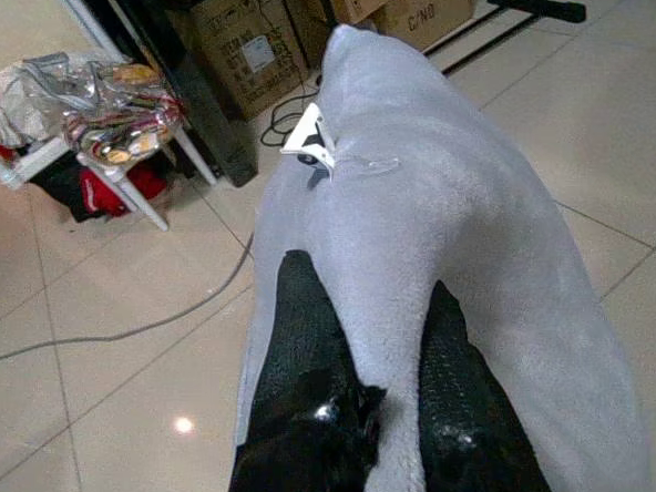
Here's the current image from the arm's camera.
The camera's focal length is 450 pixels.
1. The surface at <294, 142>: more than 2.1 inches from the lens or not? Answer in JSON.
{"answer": true}
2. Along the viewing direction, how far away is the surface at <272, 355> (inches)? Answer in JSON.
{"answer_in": 2.5}
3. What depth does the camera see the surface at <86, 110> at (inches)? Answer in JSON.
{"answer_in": 40.9}
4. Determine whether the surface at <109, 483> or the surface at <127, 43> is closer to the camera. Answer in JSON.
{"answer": "surface at <109, 483>"}
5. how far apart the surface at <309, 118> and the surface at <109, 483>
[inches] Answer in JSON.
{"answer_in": 40.0}
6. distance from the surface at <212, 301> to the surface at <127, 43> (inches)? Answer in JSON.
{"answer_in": 35.0}
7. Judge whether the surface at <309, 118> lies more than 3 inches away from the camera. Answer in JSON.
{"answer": true}
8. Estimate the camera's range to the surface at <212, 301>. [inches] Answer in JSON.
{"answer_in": 42.1}
